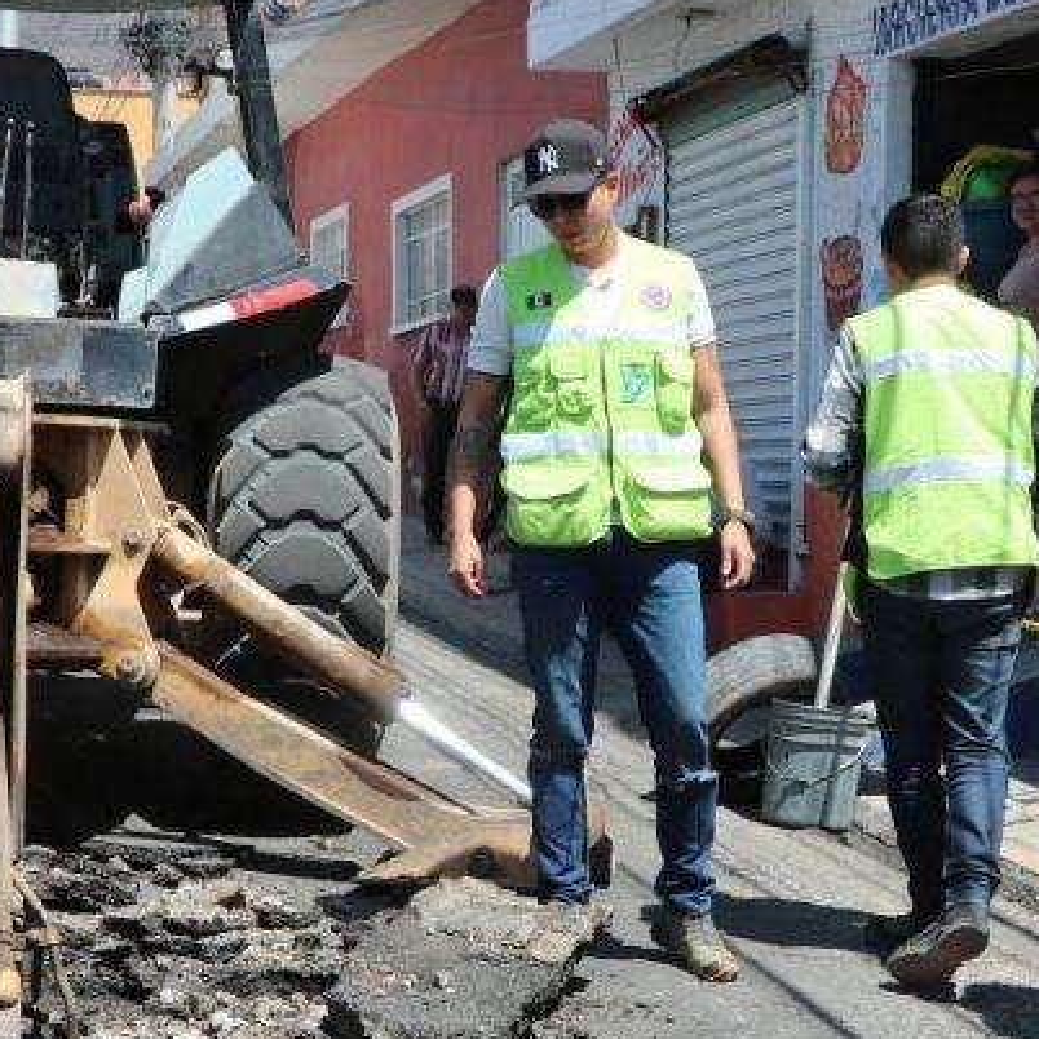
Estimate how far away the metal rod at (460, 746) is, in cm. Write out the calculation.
Endpoints: (395, 704), (532, 800)
Physical size ≈ 41.4 cm
Size in the image = √((532 − 395)² + (800 − 704)²) = 167 px
Focal length ≈ 2480 px
Distance from the camera = focal length × physical size / size in the image = 2480 × 41.4 / 167 = 614.8 cm
